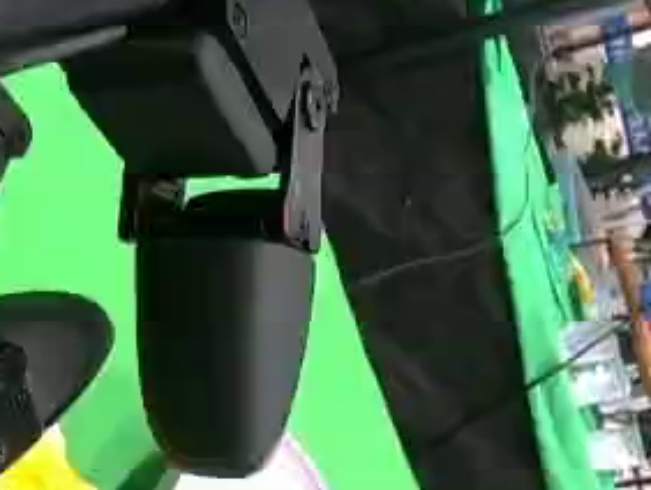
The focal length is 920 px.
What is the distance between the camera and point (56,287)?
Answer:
The depth is 286 mm.
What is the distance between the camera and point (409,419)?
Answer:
The depth is 1143 mm.
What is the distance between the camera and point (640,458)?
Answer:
The depth is 1203 mm.
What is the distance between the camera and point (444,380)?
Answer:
The depth is 1111 mm.
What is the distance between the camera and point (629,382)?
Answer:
The depth is 1169 mm.
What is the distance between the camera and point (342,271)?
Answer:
The depth is 1083 mm.
